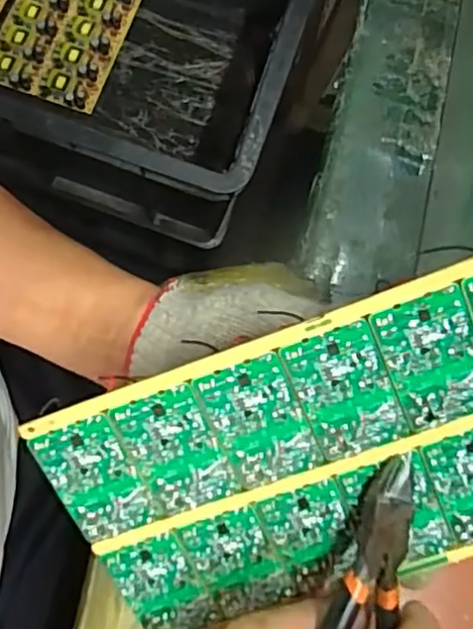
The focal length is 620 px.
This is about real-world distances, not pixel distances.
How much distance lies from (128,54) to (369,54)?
0.377m

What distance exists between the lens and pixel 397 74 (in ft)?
1.471

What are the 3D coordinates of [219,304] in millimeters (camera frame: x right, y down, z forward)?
(-9, -8, 314)

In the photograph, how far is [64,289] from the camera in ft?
1.122

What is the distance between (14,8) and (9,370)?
0.474 meters

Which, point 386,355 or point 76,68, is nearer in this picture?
point 386,355

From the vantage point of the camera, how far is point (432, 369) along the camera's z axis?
27.9 cm

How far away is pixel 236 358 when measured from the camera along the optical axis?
266 mm

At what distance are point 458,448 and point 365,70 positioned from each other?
27.5 centimetres

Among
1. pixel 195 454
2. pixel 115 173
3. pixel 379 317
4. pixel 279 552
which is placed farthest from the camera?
pixel 115 173

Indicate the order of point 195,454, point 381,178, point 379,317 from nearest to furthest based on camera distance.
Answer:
1. point 379,317
2. point 195,454
3. point 381,178

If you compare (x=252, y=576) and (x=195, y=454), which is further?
(x=252, y=576)

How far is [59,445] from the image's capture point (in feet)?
0.922

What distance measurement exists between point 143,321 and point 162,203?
37.2cm

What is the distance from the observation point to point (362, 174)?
0.437 m

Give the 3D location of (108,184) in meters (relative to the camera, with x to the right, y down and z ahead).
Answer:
(-0.146, -0.150, 0.678)

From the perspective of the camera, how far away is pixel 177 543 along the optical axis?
0.318 meters

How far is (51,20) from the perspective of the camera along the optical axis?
0.688m

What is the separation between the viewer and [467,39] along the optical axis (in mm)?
460

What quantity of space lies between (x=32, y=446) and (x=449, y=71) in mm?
387

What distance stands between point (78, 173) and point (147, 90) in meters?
0.141

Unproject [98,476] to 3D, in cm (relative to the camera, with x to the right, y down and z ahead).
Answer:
(-6.2, 6.6, 29.3)

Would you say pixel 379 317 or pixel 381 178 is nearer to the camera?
pixel 379 317
